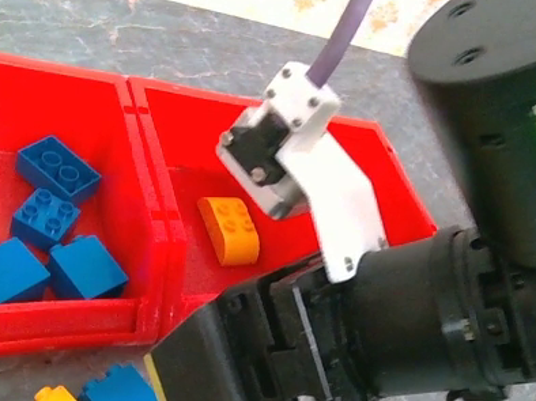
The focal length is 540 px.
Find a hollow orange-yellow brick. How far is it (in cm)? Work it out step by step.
Pixel: (226, 218)
Endpoints: (219, 197), (244, 265)
Span in pixels = sqrt((244 - 219)**2 + (265 - 197)**2) = 72 px
Actual span ~ 5.9 cm
Depth = focal length * actual span / span in pixels = 540 * 5.9 / 72 = 44.2 cm
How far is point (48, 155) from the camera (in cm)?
37.1
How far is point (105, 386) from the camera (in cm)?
29.4
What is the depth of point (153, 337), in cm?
32.4
